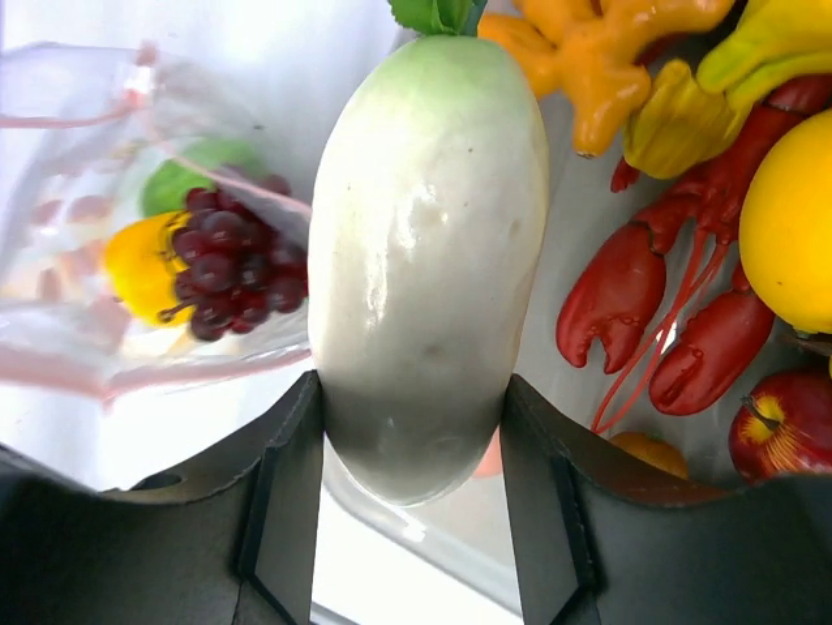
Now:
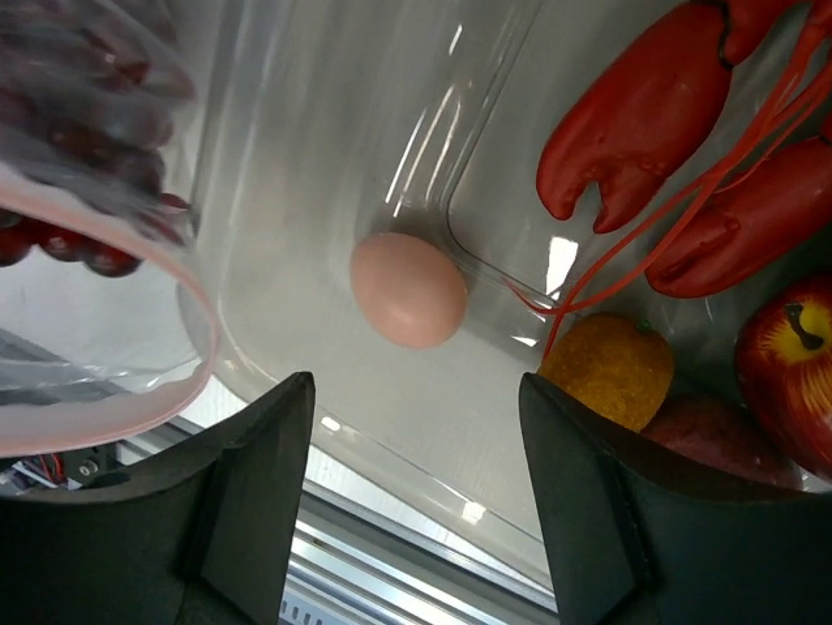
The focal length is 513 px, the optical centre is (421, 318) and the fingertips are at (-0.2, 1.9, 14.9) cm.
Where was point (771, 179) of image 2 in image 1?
[713, 319]
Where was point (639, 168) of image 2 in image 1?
[623, 323]
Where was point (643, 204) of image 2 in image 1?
[634, 348]
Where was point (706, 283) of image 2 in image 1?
[696, 401]
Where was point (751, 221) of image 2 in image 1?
[710, 349]
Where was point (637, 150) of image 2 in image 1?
[618, 311]
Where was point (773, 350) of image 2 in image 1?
[749, 436]
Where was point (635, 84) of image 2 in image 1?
[605, 272]
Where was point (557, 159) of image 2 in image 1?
[567, 325]
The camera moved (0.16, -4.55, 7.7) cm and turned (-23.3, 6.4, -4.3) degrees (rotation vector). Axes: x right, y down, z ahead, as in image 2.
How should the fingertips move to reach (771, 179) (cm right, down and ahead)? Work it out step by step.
Same point in image 1: (713, 319)
Lens distortion: small
Corrected for the turn = (713, 319) rotated by (23.3, -6.4, 4.3) degrees = (667, 126)
Shift in x = 667 − 771 = -104 px
Pixels from centre = 667 − 421 = 246 px
Depth = (focal length × move right − pixels from centre × move ahead) ÷ shift = (513 × 0.16 − 246 × 7.7) ÷ (-104) = (82.08 − 1894.2) ÷ (-104) = -1812.12 ÷ (-104) = 17.4 cm
Right of the camera ≈ 12.1 cm
Down from the camera ≈ -4.8 cm
Offset = (right, down, depth) − fingertips = (12.1, -4.8, 17.4) − (-0.2, 1.9, 14.9) = (12.3, -6.7, 2.5) cm
Would the fingertips close on that exact spot? no
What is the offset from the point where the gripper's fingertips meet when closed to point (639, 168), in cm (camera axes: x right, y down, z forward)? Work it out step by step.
Same point in image 1: (623, 323)
Lens distortion: small
Corrected for the turn = (623, 323) rotated by (23.3, -6.4, 4.3) degrees = (578, 121)
Shift in x = 578 − 639 = -61 px
Pixels from centre = 578 − 421 = 157 px
Depth = (focal length × move right − pixels from centre × move ahead) ÷ shift = (513 × 0.16 − 157 × 7.7) ÷ (-61) = (82.08 − 1208.9) ÷ (-61) = -1126.82 ÷ (-61) = 18.5 cm
Right of the camera ≈ 8.0 cm
Down from the camera ≈ -5.5 cm
Offset = (right, down, depth) − fingertips = (8.0, -5.5, 18.5) − (-0.2, 1.9, 14.9) = (8.2, -7.4, 3.6) cm
Would the fingertips close on that exact spot? no
